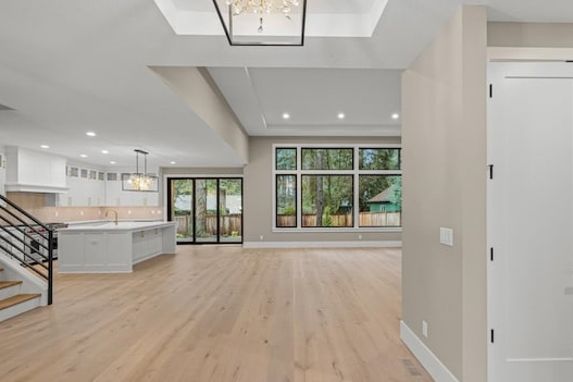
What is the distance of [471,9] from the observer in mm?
2273

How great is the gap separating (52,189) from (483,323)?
10503 millimetres

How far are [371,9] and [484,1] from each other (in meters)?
0.83

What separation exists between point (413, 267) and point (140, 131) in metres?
5.59

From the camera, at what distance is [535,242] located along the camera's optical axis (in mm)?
2345

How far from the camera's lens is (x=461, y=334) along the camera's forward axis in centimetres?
217

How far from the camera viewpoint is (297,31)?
2.93 metres

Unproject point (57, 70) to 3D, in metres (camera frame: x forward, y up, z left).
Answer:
(3.79, 1.25, 2.39)

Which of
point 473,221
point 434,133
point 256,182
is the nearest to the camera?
point 473,221

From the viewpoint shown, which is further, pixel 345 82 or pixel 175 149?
pixel 175 149

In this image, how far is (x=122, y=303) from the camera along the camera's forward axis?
4693 mm

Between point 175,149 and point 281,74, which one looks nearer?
point 281,74

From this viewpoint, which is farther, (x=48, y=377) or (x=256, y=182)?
(x=256, y=182)

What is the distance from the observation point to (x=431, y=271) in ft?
8.78

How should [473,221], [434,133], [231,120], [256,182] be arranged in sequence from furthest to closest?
[256,182] → [231,120] → [434,133] → [473,221]

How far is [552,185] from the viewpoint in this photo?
2353 mm

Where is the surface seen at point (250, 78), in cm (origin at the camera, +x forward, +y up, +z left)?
(574, 180, 57)

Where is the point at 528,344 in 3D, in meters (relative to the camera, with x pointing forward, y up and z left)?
(2.33, -1.08, -1.71)

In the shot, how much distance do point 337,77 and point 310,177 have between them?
5.10m

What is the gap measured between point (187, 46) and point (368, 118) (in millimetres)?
6242

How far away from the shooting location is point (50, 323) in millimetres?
3902

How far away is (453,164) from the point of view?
234 cm

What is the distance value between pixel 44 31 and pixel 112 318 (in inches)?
117
